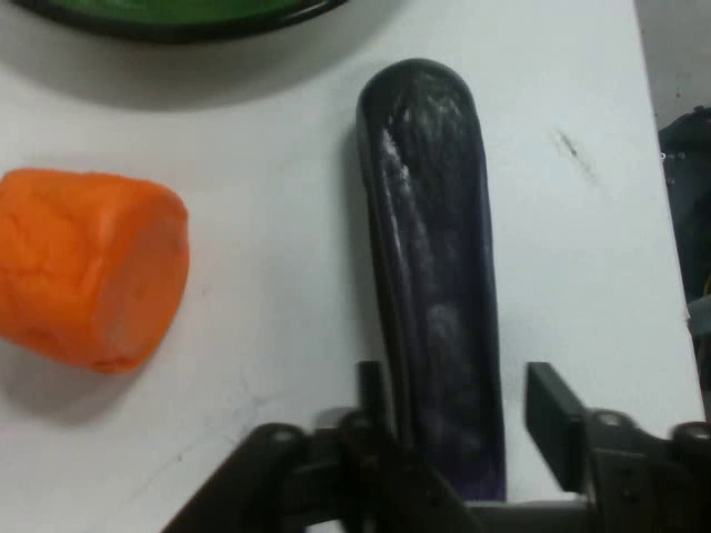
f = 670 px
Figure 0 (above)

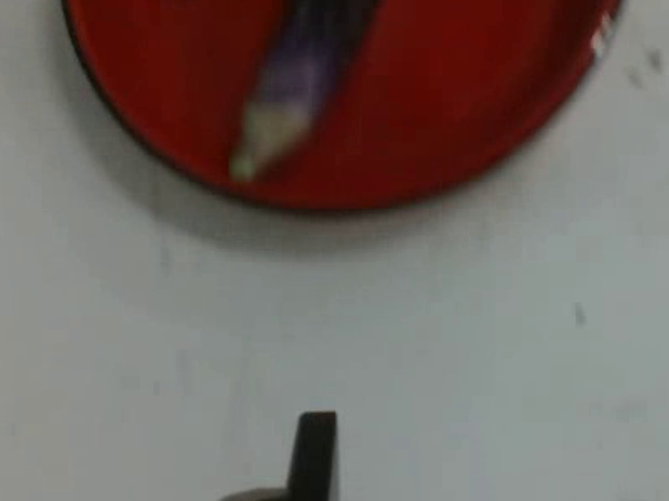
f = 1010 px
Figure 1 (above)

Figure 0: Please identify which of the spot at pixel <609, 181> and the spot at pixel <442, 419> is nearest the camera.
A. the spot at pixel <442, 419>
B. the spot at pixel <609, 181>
A
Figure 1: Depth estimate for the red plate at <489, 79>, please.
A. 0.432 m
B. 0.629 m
A
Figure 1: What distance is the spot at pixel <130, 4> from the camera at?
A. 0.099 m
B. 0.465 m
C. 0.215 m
B
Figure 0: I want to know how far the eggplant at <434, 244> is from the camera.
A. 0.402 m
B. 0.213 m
B
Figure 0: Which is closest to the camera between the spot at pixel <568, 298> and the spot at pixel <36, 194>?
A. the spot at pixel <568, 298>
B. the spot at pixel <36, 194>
B
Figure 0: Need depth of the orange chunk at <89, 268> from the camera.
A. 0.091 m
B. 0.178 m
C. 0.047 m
B
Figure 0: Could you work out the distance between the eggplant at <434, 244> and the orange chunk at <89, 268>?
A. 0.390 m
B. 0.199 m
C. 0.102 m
C
